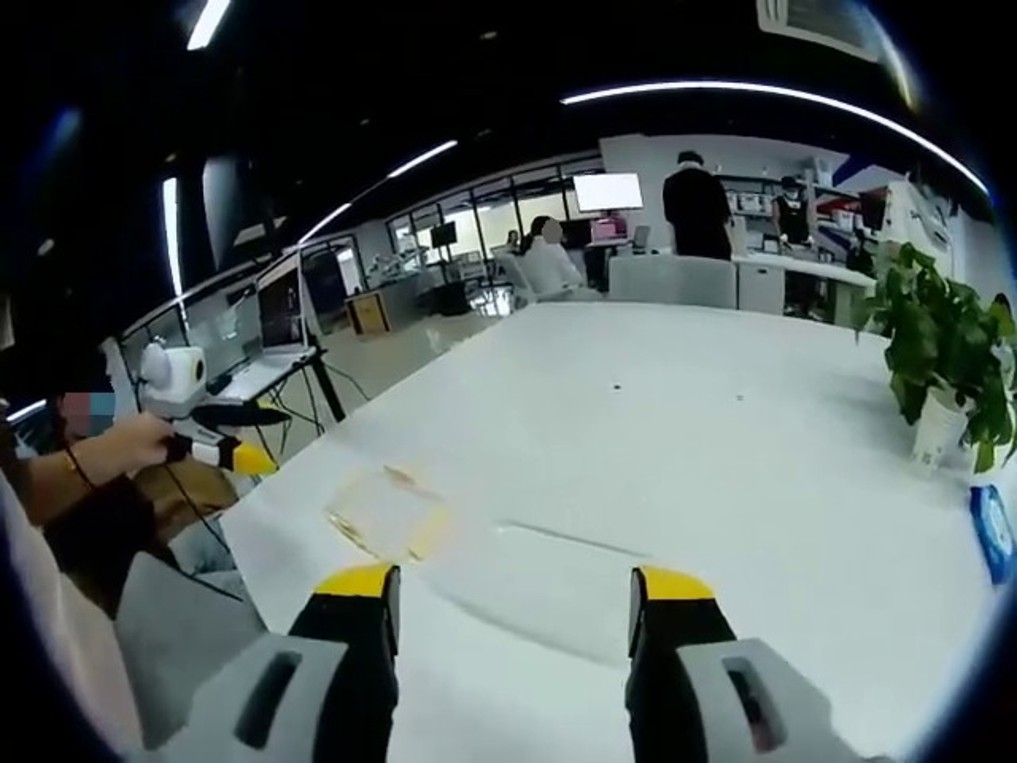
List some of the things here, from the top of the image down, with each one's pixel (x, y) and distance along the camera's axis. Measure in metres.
1. computer monitor: [601, 191], 2.441 m
2. computer monitor: [445, 234], 4.360 m
3. grey chair: [641, 236], 3.822 m
4. grey chair: [650, 278], 0.992 m
5. grey chair: [703, 282], 0.893 m
6. computer monitor: [278, 290], 0.645 m
7. laptop: [280, 290], 0.639 m
8. grey chair: [523, 294], 2.478 m

